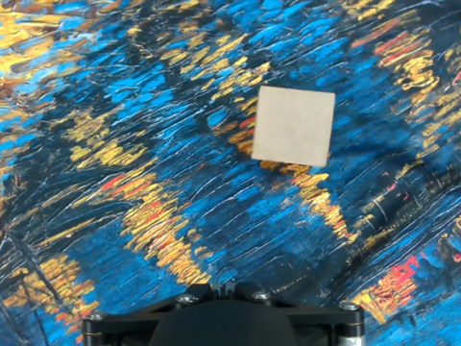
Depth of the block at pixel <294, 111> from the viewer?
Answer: 13.5 in
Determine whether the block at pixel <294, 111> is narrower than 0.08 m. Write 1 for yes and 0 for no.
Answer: 1
